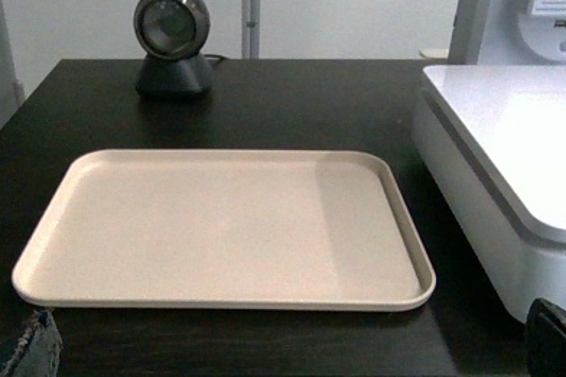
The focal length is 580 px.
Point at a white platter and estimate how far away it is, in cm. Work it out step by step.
Pixel: (142, 227)
Edge pixels: (38, 226), (415, 232)
Size in pixels = √((415 − 38)² + (232 − 226)²) = 377 px
True size ≈ 30.3 cm
Distance from the camera = focal length × true size ÷ size in pixels = 580 × 30.3 ÷ 377 = 46.6 cm
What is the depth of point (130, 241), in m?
0.470
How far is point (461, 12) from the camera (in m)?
0.677
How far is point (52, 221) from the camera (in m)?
0.486
